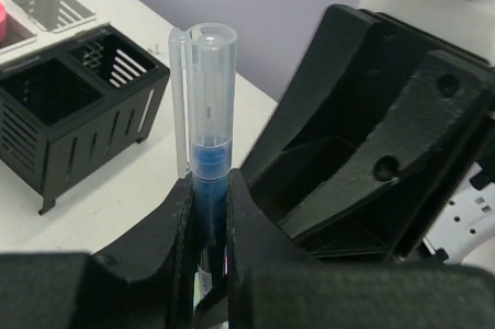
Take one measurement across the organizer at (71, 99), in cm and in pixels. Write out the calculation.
Actual size ≈ 15.3 cm
Edges: (31, 57), (107, 160)
Size in the image = √((107 - 31)² + (160 - 57)²) = 128 px
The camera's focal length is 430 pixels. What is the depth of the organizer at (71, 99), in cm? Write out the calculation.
Distance from the camera = focal length · actual size / size in the image = 430 · 15.3 / 128 = 51.4 cm
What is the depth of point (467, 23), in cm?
15.3
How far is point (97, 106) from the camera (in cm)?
45.0
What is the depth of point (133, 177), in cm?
56.6
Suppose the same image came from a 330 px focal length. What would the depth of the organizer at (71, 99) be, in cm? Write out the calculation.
Distance from the camera = focal length · actual size / size in the image = 330 · 15.3 / 128 = 39.4 cm
